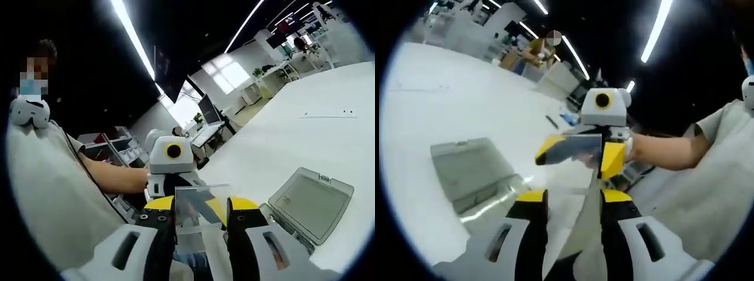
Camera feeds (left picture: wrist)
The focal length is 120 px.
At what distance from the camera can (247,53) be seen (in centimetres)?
412.3

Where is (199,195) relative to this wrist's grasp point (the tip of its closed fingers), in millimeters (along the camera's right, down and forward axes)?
(-9, -7, -23)

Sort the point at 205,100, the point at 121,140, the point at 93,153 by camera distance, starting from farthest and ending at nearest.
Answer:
the point at 121,140 → the point at 93,153 → the point at 205,100

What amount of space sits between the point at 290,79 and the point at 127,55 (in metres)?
4.235

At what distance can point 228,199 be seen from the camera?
10.2 centimetres

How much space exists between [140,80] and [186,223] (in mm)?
3517

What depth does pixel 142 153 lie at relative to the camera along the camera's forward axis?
9.626 ft

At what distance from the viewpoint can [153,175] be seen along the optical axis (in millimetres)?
195

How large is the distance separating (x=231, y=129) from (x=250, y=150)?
22.09 inches

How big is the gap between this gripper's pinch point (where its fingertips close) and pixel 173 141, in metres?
0.103

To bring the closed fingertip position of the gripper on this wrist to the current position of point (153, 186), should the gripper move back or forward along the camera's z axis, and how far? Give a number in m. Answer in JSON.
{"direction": "forward", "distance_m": 0.039}

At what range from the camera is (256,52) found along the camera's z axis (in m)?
4.044

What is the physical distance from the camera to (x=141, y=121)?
4362 mm

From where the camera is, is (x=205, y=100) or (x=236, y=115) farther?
(x=236, y=115)

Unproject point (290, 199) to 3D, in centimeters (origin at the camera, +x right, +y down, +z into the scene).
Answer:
(19.3, 11.9, 18.2)

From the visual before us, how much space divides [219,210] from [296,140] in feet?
1.286

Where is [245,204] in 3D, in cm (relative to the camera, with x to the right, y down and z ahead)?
(4.0, 5.2, 8.8)

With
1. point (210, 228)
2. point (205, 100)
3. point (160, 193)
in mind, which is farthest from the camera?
point (205, 100)

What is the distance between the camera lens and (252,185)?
339mm

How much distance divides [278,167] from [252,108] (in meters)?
4.163

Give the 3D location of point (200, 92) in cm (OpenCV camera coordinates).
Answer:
(2.8, -41.6, 97.9)

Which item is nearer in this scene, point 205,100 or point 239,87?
point 205,100

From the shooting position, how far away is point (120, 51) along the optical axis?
4.600 ft

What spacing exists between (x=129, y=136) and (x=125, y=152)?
852 millimetres

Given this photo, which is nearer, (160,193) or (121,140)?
(160,193)

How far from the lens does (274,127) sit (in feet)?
1.666

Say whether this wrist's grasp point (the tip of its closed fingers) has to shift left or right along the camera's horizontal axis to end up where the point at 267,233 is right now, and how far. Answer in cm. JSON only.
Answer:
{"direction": "right", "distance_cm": 2.9}
